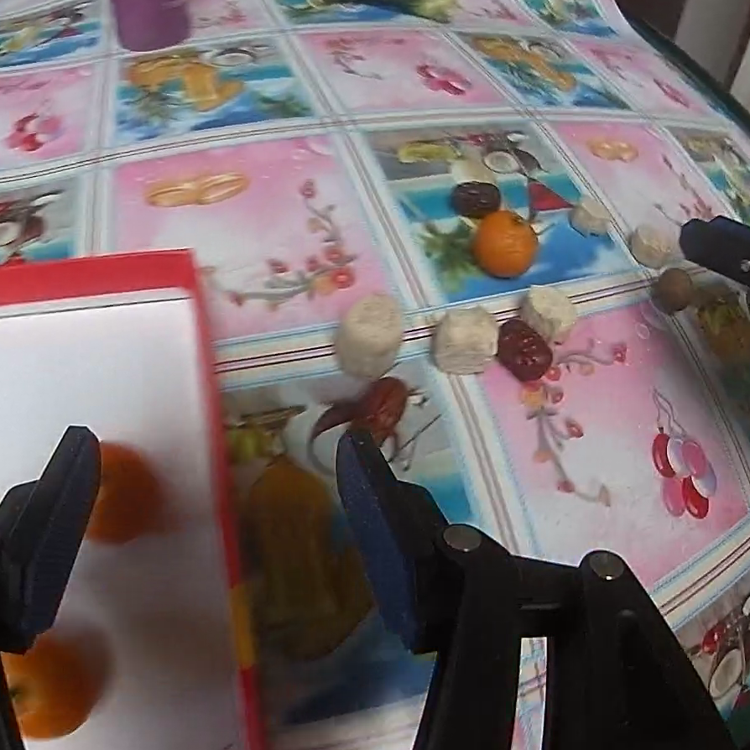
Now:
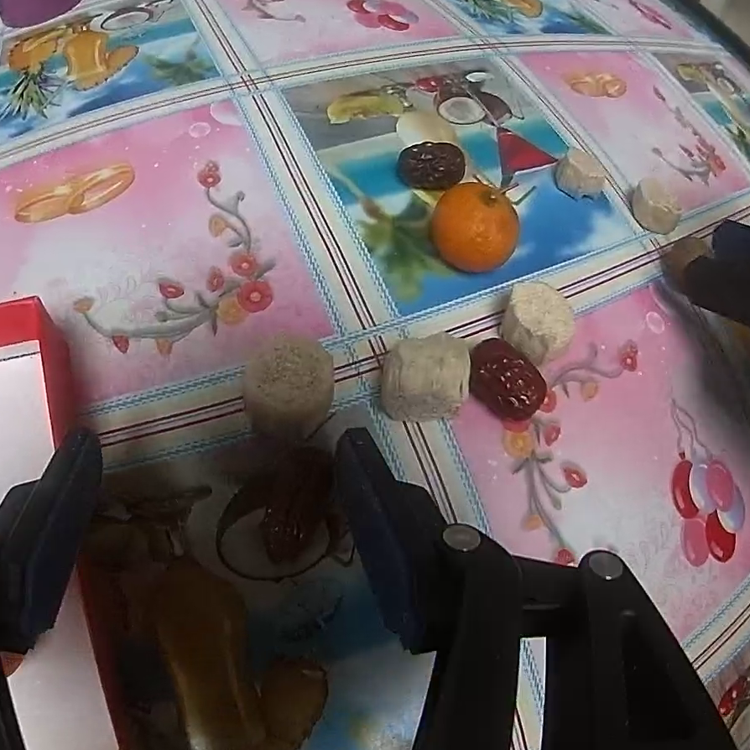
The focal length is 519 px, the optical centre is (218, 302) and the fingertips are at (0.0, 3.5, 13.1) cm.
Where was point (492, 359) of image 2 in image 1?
[514, 332]
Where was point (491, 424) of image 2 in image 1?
[511, 383]
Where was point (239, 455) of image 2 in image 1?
[328, 384]
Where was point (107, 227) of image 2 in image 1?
[226, 217]
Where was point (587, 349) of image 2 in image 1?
[586, 342]
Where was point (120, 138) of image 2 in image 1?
[235, 153]
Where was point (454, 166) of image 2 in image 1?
[493, 201]
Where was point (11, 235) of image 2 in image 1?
[143, 214]
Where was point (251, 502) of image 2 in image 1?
[336, 419]
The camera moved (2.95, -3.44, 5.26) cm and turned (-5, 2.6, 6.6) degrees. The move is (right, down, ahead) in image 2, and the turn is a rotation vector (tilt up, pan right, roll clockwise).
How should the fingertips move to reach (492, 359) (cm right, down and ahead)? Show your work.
Same point in image 1: (514, 332)
Lens distortion: too large to triangulate
Depth ≈ 13.6 cm
Right of the camera ≈ 8.0 cm
Down from the camera ≈ 1.7 cm
Offset = (right, down, depth) - fingertips = (8.0, 1.7, 13.6) - (0.0, 3.5, 13.1) = (8.0, -1.8, 0.5) cm
Would the fingertips close on that exact spot? no
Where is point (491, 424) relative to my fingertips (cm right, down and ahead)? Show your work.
Same point in image 1: (511, 383)
Lens distortion: large, but it has little effect on this depth
With the camera's turn undone = (511, 383) rotated by (5, -2.6, -6.6) degrees = (483, 304)
Parallax in y = 304 - 424 = -120 px
Pixels from centre = 304 - 302 = 2 px
Depth = (focal length · move down - pixels from centre · move ahead) / parallax = (519 · (-3.44) - 2 · 5.26) / (-120) = (-1785.36 - 10.52) / (-120) = -1795.88 / (-120) = 15.0 cm
Right of the camera ≈ 9.0 cm
Down from the camera ≈ 4.0 cm
Offset = (right, down, depth) - fingertips = (9.0, 4.0, 15.0) - (0.0, 3.5, 13.1) = (9.0, 0.5, 1.9) cm
Would the fingertips close on that exact spot? no
